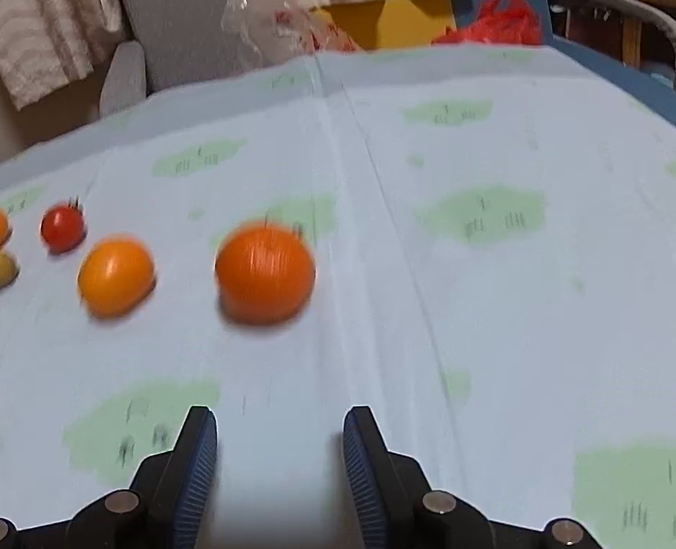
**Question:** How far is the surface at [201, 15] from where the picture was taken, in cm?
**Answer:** 81.0

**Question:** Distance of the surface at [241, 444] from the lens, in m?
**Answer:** 0.140

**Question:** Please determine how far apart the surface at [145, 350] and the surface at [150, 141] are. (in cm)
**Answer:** 23.0

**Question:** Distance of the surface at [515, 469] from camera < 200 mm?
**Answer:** Yes.

